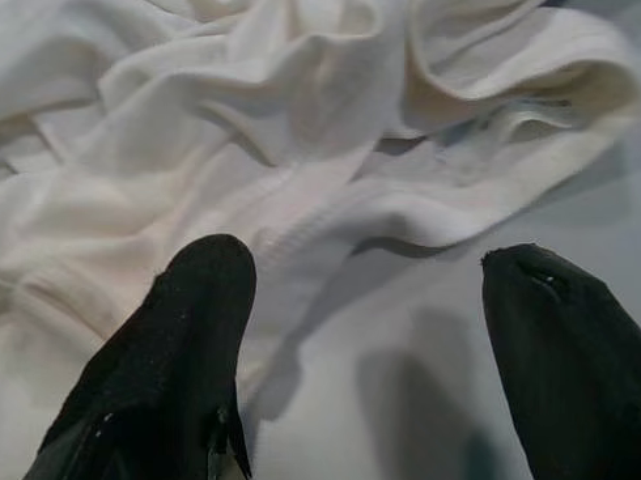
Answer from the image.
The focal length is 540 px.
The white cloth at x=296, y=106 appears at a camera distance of 0.140 metres.
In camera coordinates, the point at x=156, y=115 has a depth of 0.142 metres.
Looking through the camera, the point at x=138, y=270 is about 0.147 metres away.
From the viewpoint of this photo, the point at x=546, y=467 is 0.076 metres away.
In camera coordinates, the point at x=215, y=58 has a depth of 0.156 metres.
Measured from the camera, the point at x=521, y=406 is 0.085 metres away.
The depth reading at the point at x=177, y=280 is 0.084 metres.
